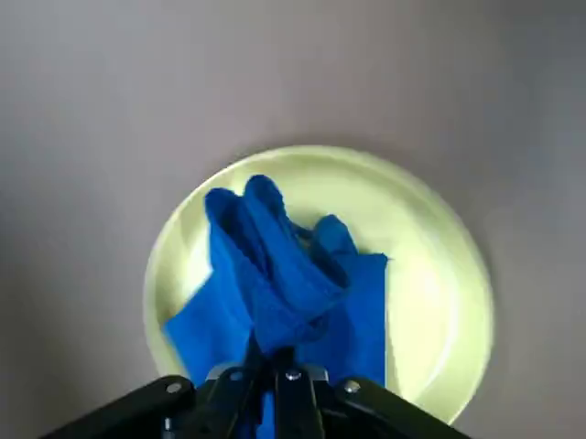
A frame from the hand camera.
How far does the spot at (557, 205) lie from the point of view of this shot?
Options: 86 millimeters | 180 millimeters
180 millimeters
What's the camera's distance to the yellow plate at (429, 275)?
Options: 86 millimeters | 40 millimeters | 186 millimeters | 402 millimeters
186 millimeters
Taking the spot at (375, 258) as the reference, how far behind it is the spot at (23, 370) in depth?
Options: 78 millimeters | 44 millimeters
78 millimeters
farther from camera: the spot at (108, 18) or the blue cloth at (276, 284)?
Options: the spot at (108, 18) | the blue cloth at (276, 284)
the spot at (108, 18)
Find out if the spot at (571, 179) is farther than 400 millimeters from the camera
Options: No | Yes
No
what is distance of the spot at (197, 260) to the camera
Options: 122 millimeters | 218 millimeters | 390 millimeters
218 millimeters
